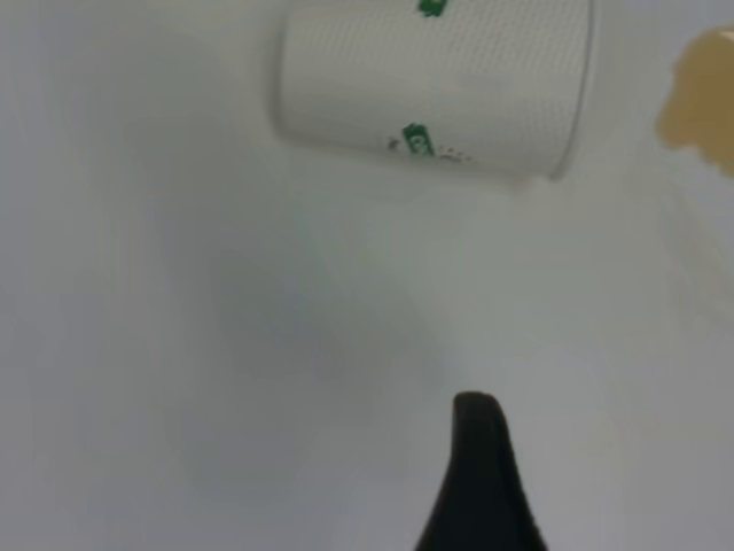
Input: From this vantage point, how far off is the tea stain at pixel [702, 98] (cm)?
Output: 36.0 centimetres
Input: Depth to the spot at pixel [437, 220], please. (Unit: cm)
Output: 34.9 centimetres
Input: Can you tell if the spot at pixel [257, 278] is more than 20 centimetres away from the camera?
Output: Yep
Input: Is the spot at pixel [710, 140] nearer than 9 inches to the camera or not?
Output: Nope
